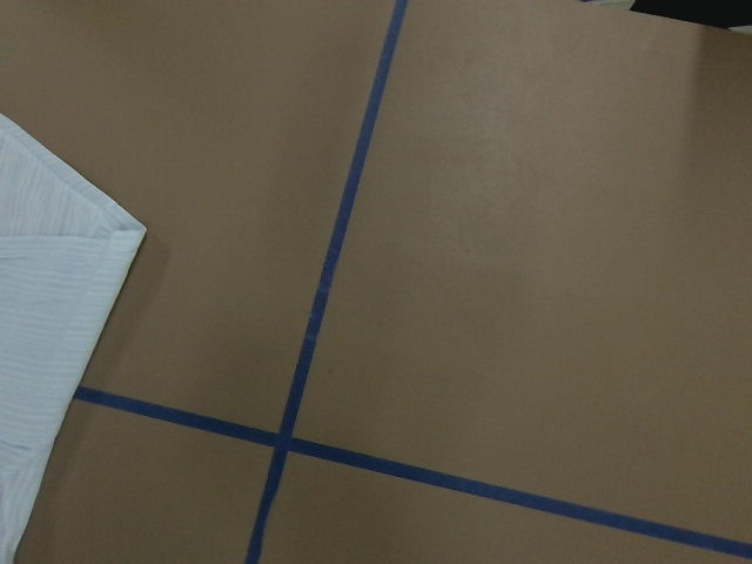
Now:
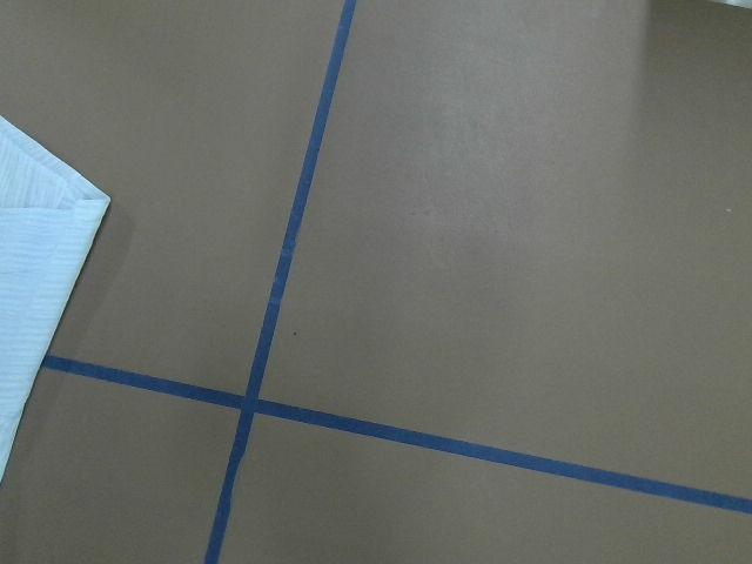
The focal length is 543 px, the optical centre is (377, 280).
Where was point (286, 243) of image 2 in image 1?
[322, 278]
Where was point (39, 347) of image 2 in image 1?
[72, 379]
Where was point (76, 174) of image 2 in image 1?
[112, 202]
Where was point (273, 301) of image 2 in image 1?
[308, 337]
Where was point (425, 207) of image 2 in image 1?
[466, 244]
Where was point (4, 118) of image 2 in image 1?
[40, 142]
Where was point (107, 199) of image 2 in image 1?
[143, 229]
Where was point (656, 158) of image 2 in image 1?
[705, 199]
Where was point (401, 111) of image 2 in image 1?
[442, 144]
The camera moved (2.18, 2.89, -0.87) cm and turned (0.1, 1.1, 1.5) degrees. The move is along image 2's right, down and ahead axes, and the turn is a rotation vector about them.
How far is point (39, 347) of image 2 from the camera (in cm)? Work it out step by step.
In image 1: (72, 379)
Lens distortion: small
With the camera's turn undone = (72, 379) rotated by (-0.1, -1.1, -1.5) degrees = (61, 389)
Shift in y = 389 - 347 = 42 px
Pixels from centre = 389 - 280 = 109 px
Depth = (focal length · move down - pixels from centre · move ahead) / shift = (543 · 2.89 - 109 · (-0.87)) / 42 = (1569.27 - (-94.83)) / 42 = 1664.1 / 42 = 39.6 cm
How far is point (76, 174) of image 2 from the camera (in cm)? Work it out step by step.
In image 1: (112, 202)
Lens distortion: small
With the camera's turn undone = (112, 202) rotated by (-0.1, -1.1, -1.5) degrees = (97, 209)
Shift in y = 209 - 174 = 35 px
Pixels from centre = 209 - 280 = -71 px
Depth = (focal length · move down - pixels from centre · move ahead) / shift = (543 · 2.89 - (-71) · (-0.87)) / 35 = (1569.27 - 61.77) / 35 = 1507.5 / 35 = 43.1 cm
